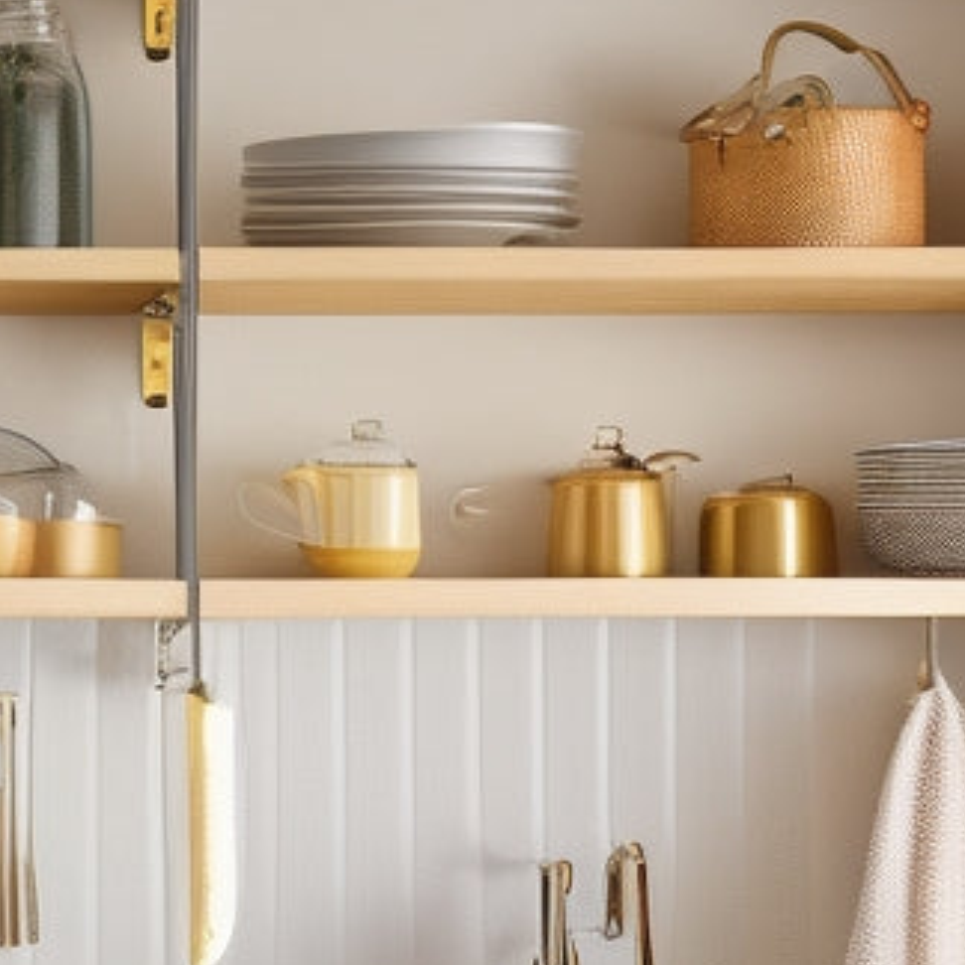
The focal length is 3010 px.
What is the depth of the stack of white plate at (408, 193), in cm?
283.2
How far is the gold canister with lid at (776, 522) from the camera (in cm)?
293.2
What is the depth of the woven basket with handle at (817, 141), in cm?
288.1
